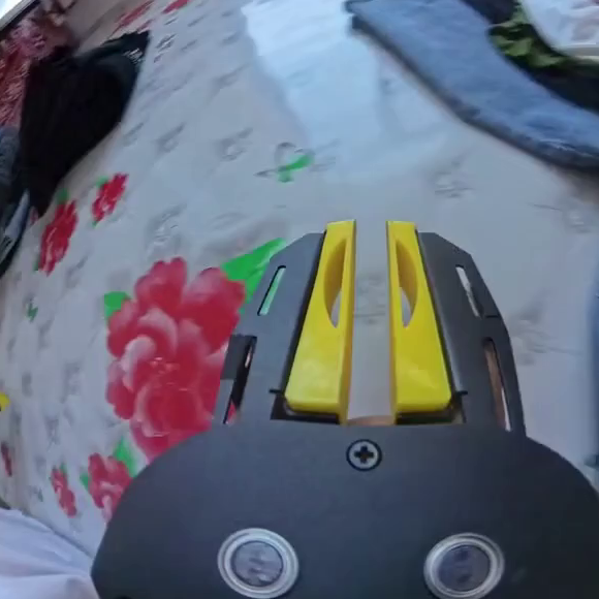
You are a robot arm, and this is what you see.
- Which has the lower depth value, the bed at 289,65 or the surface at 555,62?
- the surface at 555,62
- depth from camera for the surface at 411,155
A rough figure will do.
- ~25 centimeters
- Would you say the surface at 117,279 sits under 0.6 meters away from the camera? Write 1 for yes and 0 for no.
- 1
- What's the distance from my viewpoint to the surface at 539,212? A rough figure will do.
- ~20 centimeters
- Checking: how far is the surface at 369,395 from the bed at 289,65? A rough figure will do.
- ~44 centimeters
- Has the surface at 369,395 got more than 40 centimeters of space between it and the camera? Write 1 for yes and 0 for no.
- 0
